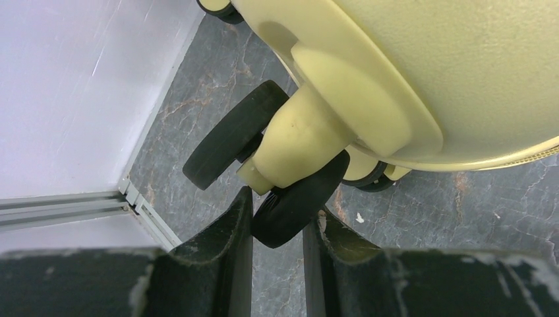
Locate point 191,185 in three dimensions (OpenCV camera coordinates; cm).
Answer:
(-12.6, 3.5, 38.7)

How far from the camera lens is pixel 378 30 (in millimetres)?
64

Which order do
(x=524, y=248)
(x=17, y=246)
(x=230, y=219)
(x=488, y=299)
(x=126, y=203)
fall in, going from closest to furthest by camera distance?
(x=488, y=299) < (x=230, y=219) < (x=524, y=248) < (x=17, y=246) < (x=126, y=203)

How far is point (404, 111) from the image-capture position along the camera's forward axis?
7.6 centimetres

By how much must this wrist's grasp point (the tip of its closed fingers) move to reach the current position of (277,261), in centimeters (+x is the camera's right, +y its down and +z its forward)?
(-0.5, 9.8, 17.6)

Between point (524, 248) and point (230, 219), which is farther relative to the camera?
point (524, 248)

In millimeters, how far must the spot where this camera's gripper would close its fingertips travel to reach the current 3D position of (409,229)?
171

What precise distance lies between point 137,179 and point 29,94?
17.0 centimetres

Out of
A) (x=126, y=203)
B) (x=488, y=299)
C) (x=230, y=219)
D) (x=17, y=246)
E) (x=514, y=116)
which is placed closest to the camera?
(x=488, y=299)

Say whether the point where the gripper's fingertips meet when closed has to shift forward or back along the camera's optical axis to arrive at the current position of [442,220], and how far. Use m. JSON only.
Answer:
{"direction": "forward", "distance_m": 0.102}

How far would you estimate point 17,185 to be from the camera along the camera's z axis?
36.3 centimetres

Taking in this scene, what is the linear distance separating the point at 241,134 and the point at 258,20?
0.130 feet

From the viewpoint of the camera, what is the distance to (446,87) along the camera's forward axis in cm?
6.7

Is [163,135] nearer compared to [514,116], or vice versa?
[514,116]

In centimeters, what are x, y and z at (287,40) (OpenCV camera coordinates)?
(0.1, -3.6, 8.5)

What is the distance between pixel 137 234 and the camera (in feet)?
1.499

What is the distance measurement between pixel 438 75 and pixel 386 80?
0.038 feet

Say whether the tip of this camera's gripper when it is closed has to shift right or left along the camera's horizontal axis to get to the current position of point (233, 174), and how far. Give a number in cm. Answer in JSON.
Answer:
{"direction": "left", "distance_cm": 6.2}

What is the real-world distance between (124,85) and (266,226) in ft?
1.236

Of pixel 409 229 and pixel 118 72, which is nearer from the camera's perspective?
pixel 409 229

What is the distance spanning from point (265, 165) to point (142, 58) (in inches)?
14.61

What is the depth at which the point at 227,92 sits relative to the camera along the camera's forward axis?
36.4 centimetres

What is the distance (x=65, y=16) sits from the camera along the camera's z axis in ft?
0.984

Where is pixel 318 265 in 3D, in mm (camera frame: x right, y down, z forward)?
(10, 30, 80)

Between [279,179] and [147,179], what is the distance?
382 millimetres

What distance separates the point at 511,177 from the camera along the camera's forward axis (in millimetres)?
230

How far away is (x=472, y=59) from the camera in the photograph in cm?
6.2
